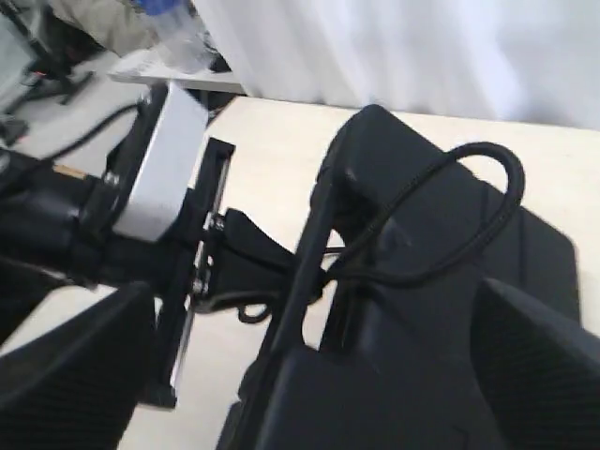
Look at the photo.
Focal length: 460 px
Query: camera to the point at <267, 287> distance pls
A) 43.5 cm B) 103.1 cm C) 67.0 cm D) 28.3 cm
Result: D) 28.3 cm
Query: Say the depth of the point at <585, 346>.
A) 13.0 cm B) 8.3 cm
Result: B) 8.3 cm
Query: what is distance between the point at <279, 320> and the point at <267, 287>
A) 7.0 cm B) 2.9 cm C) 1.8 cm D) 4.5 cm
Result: B) 2.9 cm
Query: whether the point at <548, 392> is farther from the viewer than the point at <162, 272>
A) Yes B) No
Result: B) No
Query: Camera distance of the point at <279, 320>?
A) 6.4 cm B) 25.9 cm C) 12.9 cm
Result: B) 25.9 cm
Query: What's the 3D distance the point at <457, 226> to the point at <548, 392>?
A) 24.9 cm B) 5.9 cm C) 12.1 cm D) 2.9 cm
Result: A) 24.9 cm
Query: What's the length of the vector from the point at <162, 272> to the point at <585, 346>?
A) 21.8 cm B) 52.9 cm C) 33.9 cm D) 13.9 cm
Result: A) 21.8 cm
